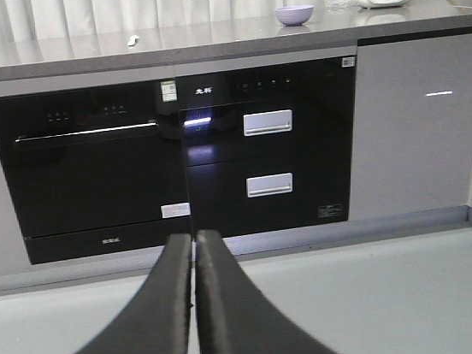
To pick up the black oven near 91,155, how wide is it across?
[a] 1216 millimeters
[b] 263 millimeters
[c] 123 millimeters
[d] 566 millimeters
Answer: d
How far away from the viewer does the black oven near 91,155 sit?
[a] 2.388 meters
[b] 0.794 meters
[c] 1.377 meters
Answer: c
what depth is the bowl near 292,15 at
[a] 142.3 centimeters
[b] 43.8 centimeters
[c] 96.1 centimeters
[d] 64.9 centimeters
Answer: a
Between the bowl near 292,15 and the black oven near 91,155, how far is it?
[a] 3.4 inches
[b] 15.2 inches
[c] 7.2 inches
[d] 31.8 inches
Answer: d
